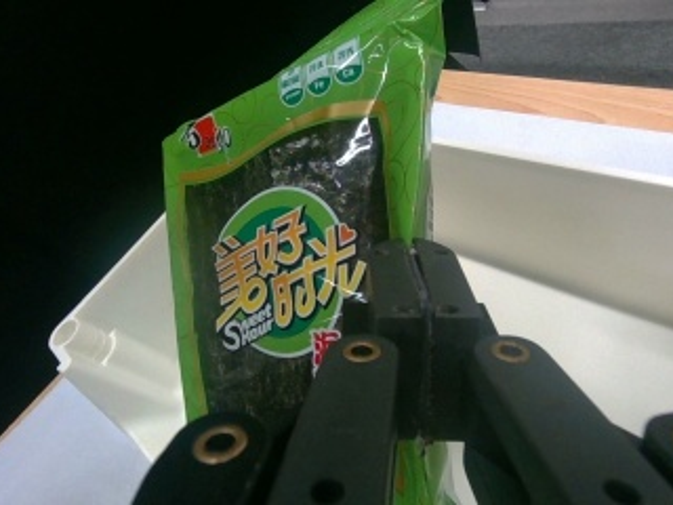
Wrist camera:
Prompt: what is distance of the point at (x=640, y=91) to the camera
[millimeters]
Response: 311

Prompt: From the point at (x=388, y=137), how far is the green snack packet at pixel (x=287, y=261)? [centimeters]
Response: 4.1

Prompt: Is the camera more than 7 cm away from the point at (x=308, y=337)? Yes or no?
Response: yes

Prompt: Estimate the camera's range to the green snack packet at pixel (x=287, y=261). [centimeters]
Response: 12.2

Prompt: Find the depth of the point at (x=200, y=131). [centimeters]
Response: 14.5

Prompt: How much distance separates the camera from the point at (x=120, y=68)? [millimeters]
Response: 854

